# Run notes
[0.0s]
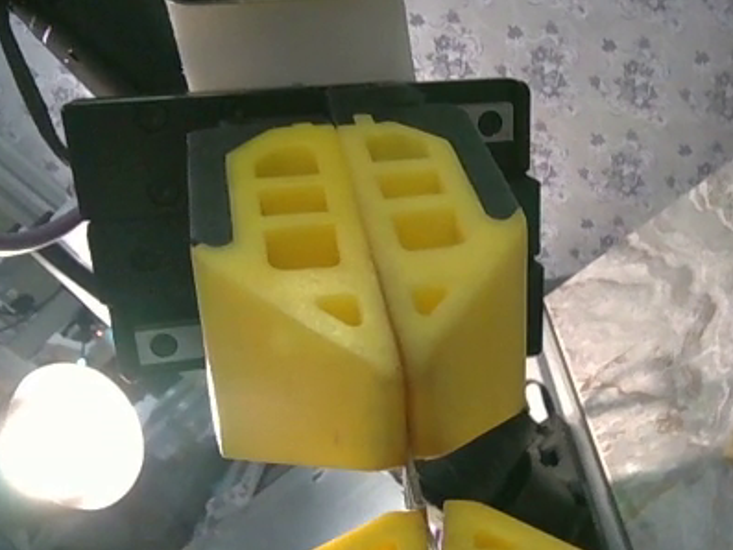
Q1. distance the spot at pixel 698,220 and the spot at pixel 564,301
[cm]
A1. about 13.9 cm

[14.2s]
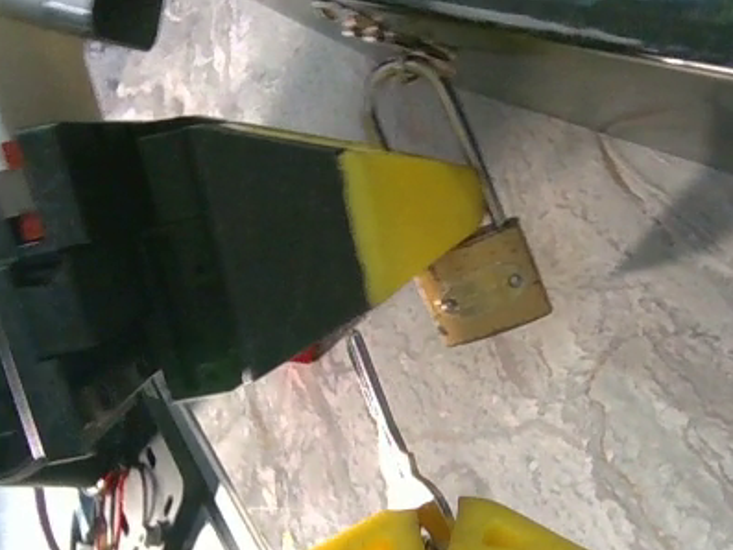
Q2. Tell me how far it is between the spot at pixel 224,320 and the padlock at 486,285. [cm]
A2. about 5.9 cm

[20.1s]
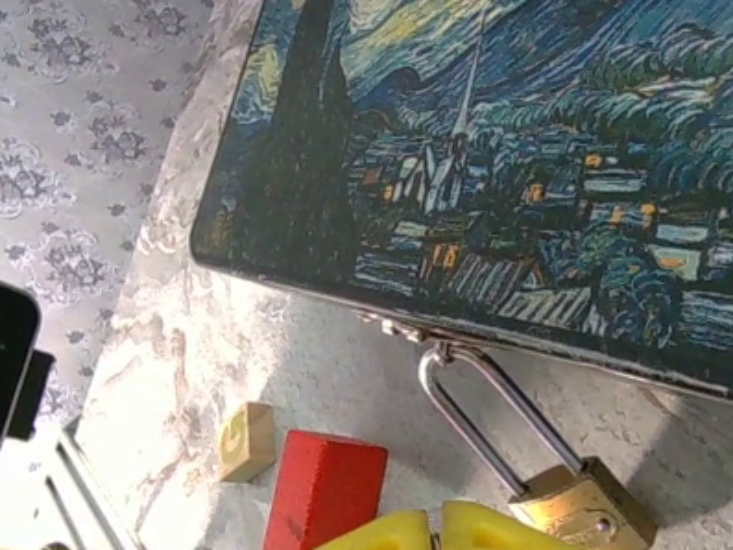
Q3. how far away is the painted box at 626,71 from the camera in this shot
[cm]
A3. about 11.9 cm

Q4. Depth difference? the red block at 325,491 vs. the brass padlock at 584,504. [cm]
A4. about 8.5 cm

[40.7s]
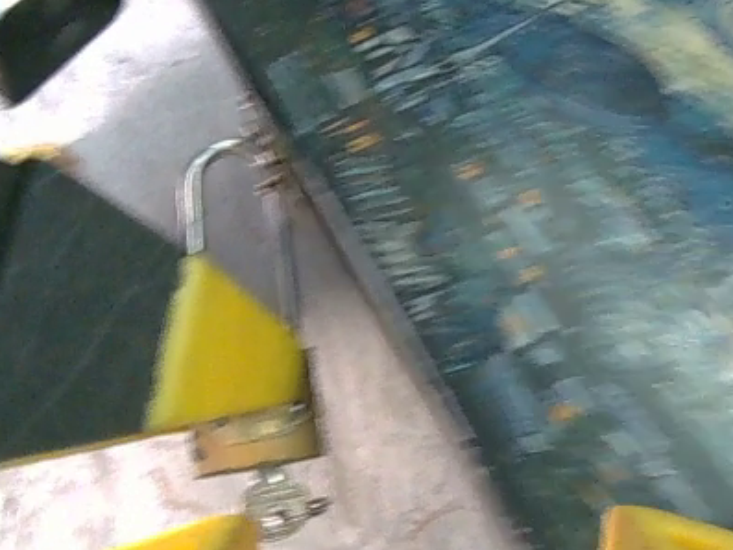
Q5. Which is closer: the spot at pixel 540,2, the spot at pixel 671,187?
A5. the spot at pixel 671,187

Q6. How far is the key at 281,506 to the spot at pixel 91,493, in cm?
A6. about 11.7 cm

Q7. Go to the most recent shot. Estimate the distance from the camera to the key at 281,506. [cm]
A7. about 16.1 cm

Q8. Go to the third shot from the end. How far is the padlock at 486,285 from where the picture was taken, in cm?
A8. about 16.5 cm

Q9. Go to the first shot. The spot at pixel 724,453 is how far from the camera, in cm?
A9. about 39.9 cm

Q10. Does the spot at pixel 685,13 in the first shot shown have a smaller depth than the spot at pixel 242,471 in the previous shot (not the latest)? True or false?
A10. false

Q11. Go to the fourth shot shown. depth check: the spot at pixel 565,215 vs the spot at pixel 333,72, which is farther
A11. the spot at pixel 333,72

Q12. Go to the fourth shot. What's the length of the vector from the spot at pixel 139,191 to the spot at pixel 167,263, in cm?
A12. about 17.9 cm

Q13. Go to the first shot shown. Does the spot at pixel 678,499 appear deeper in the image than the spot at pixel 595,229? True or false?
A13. false

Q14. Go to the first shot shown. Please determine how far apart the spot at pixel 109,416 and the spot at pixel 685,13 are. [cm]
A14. about 60.6 cm

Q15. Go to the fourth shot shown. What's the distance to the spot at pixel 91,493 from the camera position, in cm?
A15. about 24.9 cm

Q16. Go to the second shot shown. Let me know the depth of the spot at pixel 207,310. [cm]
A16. about 15.0 cm

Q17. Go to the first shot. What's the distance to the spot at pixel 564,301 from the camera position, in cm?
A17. about 65.5 cm

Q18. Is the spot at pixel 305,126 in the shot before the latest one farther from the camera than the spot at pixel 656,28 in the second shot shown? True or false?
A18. true

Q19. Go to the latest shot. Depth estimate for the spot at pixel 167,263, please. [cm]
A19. about 14.0 cm

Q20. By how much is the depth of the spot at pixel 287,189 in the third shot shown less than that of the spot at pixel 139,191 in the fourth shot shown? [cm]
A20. 9.5 cm

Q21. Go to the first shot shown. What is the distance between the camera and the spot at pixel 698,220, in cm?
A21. about 58.6 cm

